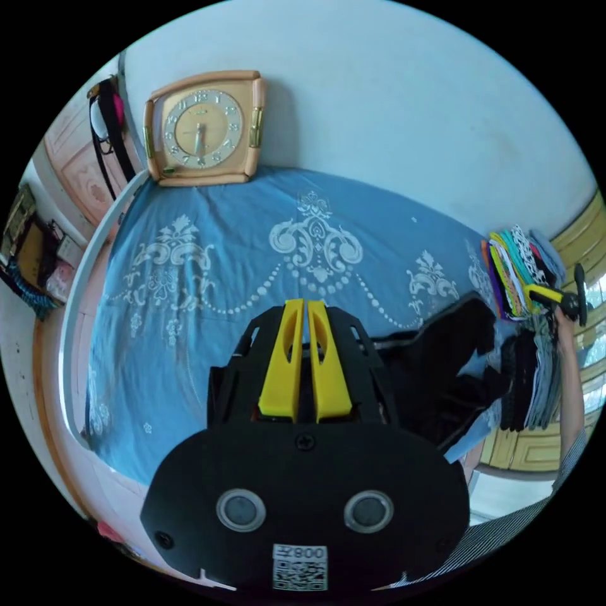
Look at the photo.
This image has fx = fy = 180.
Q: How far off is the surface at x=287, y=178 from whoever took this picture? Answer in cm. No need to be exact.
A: 75 cm
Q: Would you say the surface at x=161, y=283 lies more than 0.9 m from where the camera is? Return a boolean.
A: false
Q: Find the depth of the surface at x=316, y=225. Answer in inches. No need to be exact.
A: 27 in
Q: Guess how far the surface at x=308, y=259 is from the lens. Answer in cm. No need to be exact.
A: 63 cm
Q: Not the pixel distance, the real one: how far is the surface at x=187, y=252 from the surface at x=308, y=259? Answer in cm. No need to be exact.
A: 46 cm
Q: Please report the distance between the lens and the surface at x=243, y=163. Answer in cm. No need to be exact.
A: 64 cm
